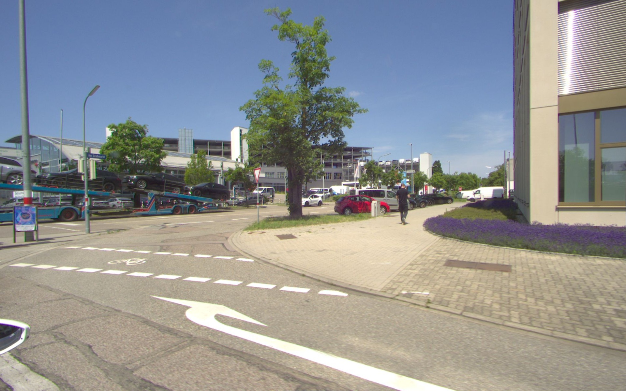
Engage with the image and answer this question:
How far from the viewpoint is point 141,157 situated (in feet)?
91.3

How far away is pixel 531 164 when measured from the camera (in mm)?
13410

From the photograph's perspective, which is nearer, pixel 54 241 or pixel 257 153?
pixel 54 241

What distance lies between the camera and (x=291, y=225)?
15694 mm

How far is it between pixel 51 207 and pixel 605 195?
28043 mm

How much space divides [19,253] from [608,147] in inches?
707

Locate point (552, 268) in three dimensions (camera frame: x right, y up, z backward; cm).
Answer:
(479, -130, -641)

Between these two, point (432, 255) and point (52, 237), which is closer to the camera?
point (432, 255)

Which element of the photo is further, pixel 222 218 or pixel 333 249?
pixel 222 218

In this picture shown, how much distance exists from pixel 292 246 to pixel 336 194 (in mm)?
58838

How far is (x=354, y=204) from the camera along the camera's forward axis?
22618 millimetres

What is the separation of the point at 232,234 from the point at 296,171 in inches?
246

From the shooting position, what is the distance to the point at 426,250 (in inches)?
334

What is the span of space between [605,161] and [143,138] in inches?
1227

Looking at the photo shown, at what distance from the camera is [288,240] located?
447 inches

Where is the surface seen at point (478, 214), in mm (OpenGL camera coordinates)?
(7706, -597, -14967)

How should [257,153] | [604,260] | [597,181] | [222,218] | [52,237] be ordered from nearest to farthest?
1. [604,260]
2. [597,181]
3. [52,237]
4. [257,153]
5. [222,218]

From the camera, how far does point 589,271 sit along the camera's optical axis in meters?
6.25

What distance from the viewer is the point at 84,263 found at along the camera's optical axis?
25.5ft

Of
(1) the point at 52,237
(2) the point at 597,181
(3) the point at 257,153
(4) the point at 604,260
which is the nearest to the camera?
(4) the point at 604,260

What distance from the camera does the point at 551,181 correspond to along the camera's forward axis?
10751 mm

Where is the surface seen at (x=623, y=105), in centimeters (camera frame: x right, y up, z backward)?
(955, 283, -986)

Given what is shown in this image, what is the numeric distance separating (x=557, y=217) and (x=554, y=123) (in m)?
3.02
